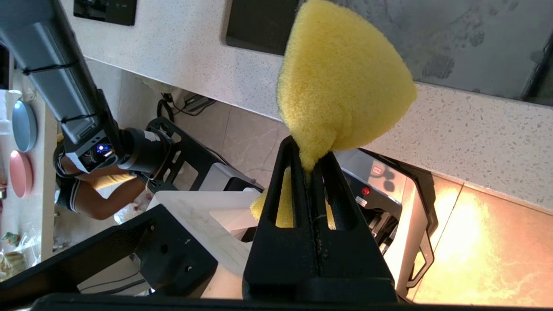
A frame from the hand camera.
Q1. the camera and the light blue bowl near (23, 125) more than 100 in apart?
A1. No.

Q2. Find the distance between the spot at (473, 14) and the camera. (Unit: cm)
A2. About 48.3 cm.

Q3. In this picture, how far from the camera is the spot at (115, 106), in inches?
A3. About 89.7 in.

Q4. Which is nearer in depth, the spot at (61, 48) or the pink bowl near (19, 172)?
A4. The spot at (61, 48).

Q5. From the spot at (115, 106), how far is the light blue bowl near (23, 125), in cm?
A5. About 130.9 cm.

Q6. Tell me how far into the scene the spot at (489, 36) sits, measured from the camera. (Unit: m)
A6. About 0.471 m.

